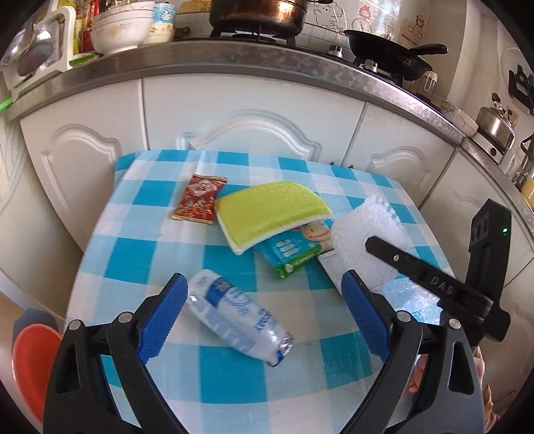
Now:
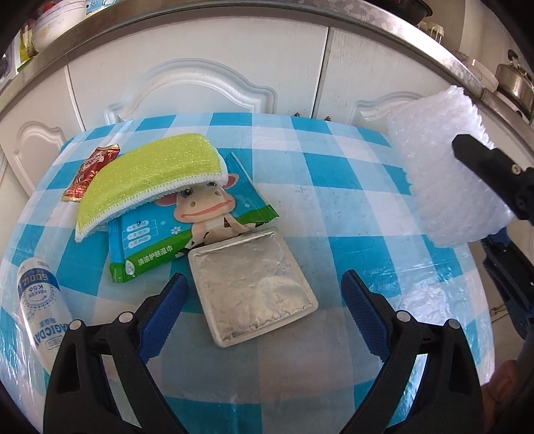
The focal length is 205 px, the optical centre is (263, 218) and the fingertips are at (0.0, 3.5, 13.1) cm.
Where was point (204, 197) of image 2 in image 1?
[316, 226]
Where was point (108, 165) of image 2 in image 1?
[233, 195]
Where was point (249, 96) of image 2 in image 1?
[303, 147]
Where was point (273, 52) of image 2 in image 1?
[327, 117]
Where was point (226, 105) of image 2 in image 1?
[285, 151]
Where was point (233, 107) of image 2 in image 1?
[291, 153]
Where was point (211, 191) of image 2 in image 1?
[318, 223]
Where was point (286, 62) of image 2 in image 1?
[334, 126]
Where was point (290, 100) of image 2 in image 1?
[330, 153]
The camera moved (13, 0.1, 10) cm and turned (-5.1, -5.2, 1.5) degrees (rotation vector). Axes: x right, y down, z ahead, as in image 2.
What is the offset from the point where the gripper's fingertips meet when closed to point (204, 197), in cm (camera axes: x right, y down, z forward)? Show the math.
In image 1: (316, 226)
Lens distortion: small
Without the rotation = (316, 226) rotated by (5.1, 5.2, -1.5) degrees = (336, 206)
Disparity in x = 336 - 204 = 132 px
Pixels from centre = 336 - 263 = 73 px
Depth = (focal length · move right - pixels from centre · move ahead) / disparity = (205 · 13 - 73 · 10) / 132 = (2665 - 730) / 132 = 1935 / 132 = 14.7 cm
Right of the camera ≈ -4.4 cm
Down from the camera ≈ -1.5 cm
From the fingertips = (right, down, depth) - fingertips = (-4.4, -1.5, 14.7) - (0.0, 3.5, 13.1) = (-4.4, -5.0, 1.6) cm
Between the fingers? no
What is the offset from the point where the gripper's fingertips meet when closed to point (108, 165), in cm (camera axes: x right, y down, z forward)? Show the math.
In image 1: (233, 195)
Lens distortion: too large to triangulate
Depth by eye ≈ 14.5 cm
Right of the camera ≈ -14.3 cm
Down from the camera ≈ -4.9 cm
From the fingertips = (right, down, depth) - fingertips = (-14.3, -4.9, 14.5) - (0.0, 3.5, 13.1) = (-14.3, -8.4, 1.4) cm
Between the fingers? no
